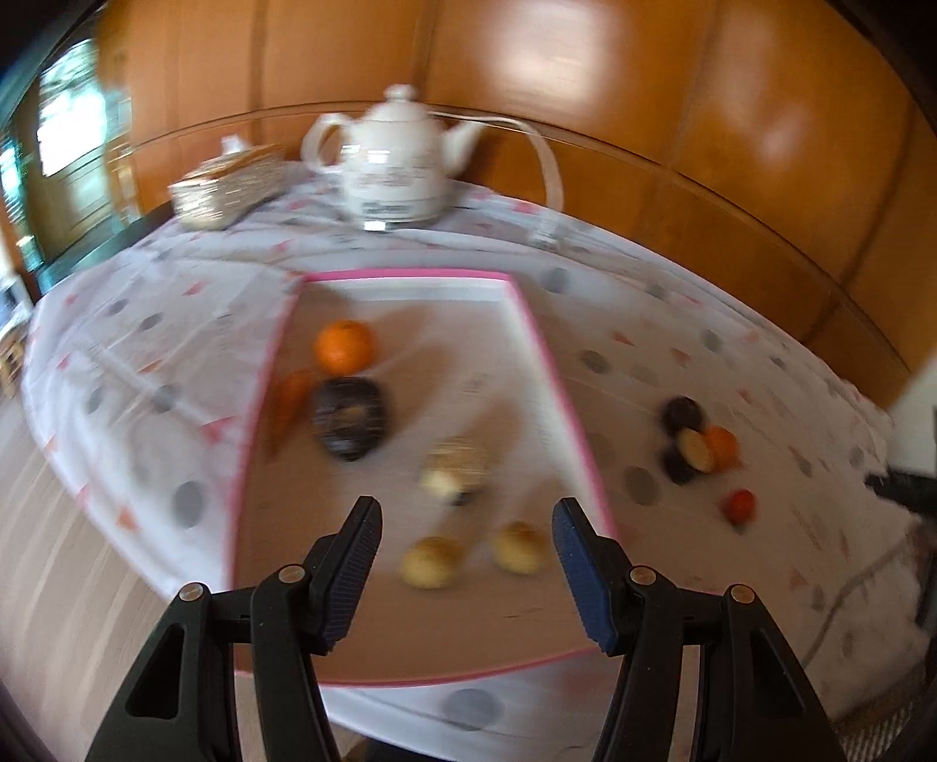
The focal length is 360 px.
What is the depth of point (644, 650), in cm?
5.0
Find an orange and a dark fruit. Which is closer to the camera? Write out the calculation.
Orange: pixel (343, 347), depth ≈ 22.8 cm
Dark fruit: pixel (349, 419), depth ≈ 19.5 cm
Comparison: 19.5 < 22.8
Answer: dark fruit
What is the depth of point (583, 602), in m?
0.077
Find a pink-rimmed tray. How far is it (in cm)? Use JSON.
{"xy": [463, 363], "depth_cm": 27.1}
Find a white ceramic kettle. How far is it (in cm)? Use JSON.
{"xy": [398, 160], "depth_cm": 34.7}
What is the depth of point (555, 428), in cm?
22.9
